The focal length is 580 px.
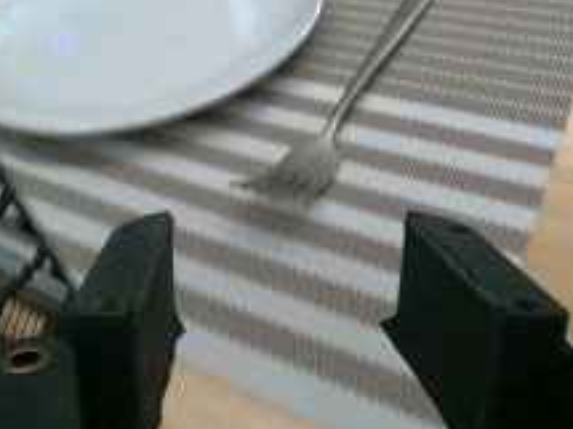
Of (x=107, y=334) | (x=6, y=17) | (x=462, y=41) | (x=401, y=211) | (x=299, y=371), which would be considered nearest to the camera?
(x=107, y=334)

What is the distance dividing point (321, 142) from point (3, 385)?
19.4cm

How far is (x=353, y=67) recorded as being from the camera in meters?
0.281

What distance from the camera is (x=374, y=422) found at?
165 mm

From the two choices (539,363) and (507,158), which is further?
(507,158)

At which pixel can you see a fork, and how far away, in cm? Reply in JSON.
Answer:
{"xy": [337, 107], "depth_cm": 25.5}

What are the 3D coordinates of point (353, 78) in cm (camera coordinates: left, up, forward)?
(-2.9, 6.1, 26.6)

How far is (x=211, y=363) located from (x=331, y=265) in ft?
0.176

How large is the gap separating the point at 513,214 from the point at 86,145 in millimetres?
182

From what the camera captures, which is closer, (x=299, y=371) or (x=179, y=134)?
(x=299, y=371)

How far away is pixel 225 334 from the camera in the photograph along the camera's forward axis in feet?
0.617

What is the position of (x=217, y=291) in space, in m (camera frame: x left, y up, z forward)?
(0.024, -0.027, 0.200)

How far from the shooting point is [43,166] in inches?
10.07

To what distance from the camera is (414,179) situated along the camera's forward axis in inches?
8.95

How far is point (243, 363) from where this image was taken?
0.593 feet

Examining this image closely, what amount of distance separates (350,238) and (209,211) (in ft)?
0.184

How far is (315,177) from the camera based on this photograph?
0.759 feet

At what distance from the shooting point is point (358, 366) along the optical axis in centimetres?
17.7
